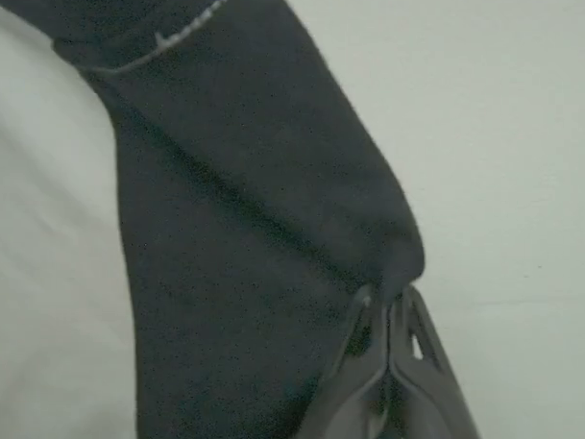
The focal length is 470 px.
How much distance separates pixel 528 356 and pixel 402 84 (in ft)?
0.333

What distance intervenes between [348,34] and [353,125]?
0.098 feet

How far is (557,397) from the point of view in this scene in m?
0.149

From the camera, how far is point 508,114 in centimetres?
14.0

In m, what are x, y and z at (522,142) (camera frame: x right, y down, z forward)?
(0.071, -0.024, 0.140)

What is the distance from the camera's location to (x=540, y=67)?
5.41 inches

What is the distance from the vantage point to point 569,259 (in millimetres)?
140

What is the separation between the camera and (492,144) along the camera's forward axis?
143 mm

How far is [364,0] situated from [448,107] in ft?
0.138

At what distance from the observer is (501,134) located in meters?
0.141

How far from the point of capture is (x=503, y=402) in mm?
156

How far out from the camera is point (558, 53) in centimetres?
13.7

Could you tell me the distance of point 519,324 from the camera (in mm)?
149

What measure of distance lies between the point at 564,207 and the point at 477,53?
0.184 feet

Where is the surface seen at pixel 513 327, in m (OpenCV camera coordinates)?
(0.074, 0.037, 0.150)

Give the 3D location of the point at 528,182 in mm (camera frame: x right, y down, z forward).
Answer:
(74, -12, 141)
